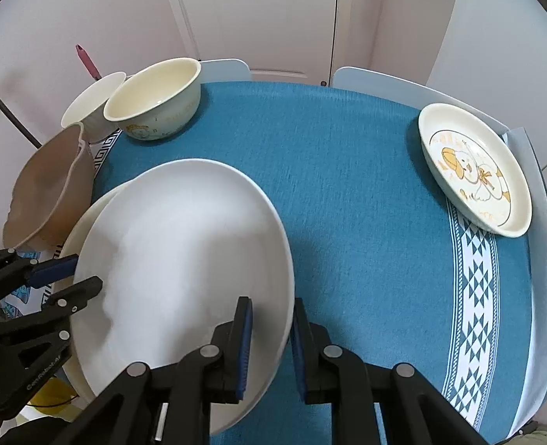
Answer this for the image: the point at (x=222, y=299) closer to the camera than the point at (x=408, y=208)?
yes
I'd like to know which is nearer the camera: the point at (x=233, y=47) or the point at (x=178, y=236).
the point at (x=178, y=236)
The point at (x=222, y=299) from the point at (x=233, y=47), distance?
128.6 cm
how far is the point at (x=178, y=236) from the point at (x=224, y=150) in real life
10.5 cm
